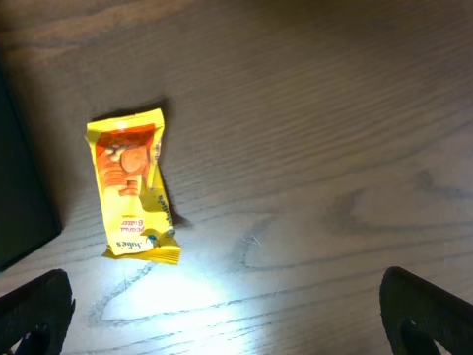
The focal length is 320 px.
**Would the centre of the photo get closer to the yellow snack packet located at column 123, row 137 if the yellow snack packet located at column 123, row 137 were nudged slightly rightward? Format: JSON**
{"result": "yes"}

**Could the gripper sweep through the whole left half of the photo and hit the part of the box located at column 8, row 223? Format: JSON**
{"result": "yes"}

